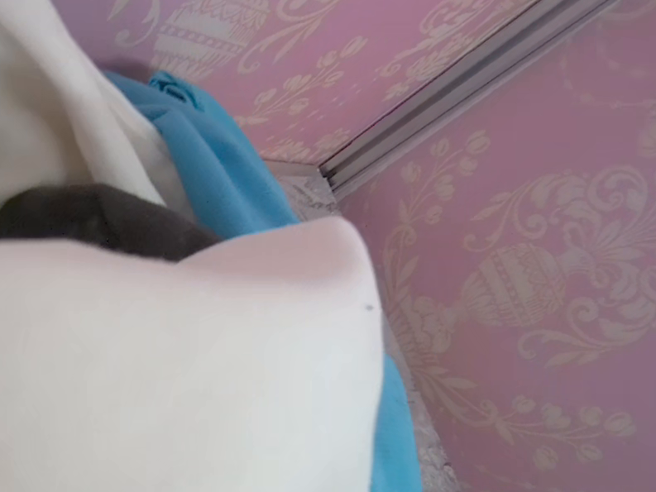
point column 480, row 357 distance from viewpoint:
0.666 m
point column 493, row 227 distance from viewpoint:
0.657 m
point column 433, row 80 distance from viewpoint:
0.650 m
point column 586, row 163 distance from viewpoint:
0.613 m
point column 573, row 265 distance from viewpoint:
0.619 m
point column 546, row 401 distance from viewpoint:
0.633 m
